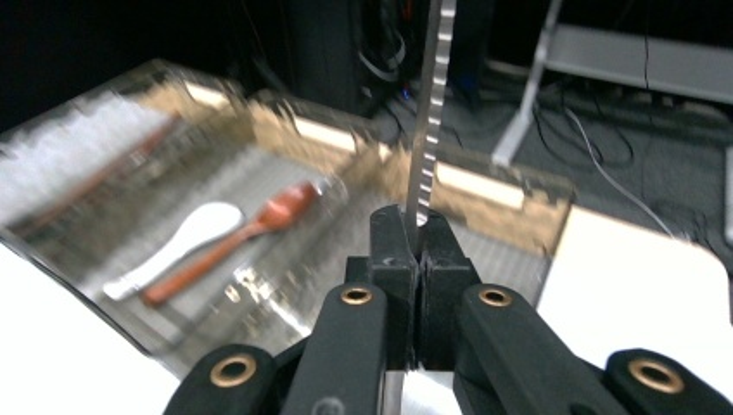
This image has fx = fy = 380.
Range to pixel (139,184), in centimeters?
That's 36.6 centimeters.
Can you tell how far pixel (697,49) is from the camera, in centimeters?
The camera is 127.6 centimeters from pixel (697,49).
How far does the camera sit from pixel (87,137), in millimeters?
I'd say 447 millimeters.
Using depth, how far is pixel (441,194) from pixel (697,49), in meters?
I'd say 1.487 meters.
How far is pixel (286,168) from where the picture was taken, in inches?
Maybe 17.4 inches.
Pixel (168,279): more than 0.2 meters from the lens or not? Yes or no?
Yes.
